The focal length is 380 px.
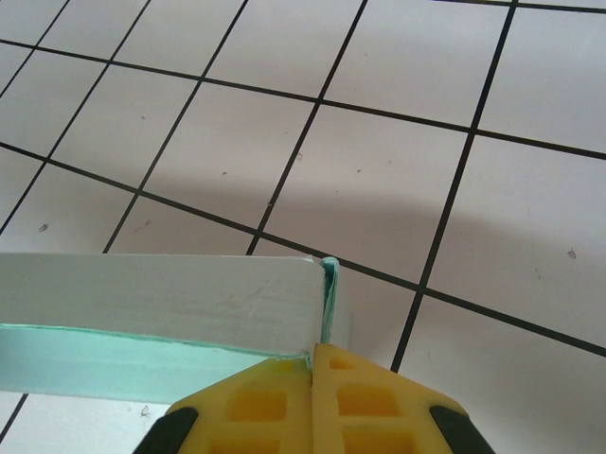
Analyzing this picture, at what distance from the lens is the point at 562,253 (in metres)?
0.18

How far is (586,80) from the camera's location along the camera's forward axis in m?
0.21

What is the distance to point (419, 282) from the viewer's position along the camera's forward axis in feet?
0.65

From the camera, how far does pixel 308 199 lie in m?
0.23

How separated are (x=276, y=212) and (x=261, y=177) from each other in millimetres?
28

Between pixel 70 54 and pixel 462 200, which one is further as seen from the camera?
pixel 70 54

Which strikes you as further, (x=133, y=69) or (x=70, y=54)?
(x=70, y=54)

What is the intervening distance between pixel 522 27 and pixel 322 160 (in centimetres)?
15.3

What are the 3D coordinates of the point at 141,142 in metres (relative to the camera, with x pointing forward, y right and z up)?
(0.280, -0.121, 0.067)

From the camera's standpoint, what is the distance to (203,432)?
2.27 inches

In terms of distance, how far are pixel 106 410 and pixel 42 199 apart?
17.0 centimetres

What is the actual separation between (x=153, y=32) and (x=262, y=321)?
326 mm

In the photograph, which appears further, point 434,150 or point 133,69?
point 133,69

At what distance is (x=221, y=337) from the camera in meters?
0.08

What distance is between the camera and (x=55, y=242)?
26.6 centimetres

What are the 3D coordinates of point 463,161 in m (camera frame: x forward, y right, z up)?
(0.215, 0.093, 0.040)

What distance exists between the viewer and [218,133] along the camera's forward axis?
10.43 inches
